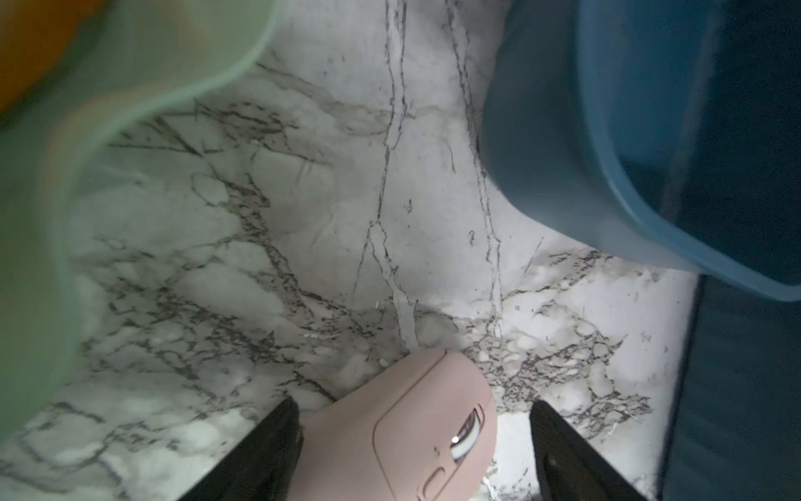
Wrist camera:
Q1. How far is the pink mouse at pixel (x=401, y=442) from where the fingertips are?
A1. ~0.9 centimeters

